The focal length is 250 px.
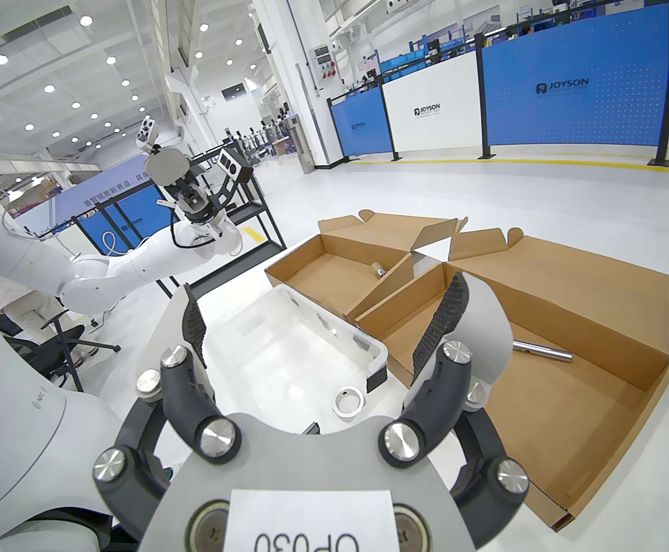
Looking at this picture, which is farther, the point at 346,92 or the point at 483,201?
the point at 346,92

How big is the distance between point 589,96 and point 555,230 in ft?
4.715

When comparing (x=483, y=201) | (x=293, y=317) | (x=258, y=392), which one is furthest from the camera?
(x=483, y=201)

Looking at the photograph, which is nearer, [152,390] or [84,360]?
[152,390]

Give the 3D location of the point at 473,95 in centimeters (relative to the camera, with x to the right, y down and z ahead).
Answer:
(160.2, -190.2, 259.3)

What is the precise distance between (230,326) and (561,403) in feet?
1.742

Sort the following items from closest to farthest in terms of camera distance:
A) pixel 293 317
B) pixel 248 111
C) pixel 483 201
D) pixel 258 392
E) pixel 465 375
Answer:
pixel 465 375
pixel 258 392
pixel 293 317
pixel 483 201
pixel 248 111

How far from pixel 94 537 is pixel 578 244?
2.101 m

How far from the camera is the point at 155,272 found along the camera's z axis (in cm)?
52.3

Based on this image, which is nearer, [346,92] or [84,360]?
[84,360]

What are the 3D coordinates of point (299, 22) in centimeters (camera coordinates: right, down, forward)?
(-34.6, -347.7, 333.0)

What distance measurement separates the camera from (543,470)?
0.832 feet

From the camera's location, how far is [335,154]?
14.393 ft

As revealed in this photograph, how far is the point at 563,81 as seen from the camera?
6.304 feet

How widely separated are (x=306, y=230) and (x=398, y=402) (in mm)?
2434

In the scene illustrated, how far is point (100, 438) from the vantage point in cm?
36.1

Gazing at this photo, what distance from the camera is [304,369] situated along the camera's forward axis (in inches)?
18.57

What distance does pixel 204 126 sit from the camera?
4.686 metres

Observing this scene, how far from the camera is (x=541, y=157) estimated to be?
2278 mm

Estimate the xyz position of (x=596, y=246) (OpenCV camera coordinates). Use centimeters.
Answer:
(148.4, -14.5, 128.3)

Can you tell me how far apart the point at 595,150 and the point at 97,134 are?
739.1cm

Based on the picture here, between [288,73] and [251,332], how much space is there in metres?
4.476

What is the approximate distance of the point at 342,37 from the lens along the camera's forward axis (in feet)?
14.974
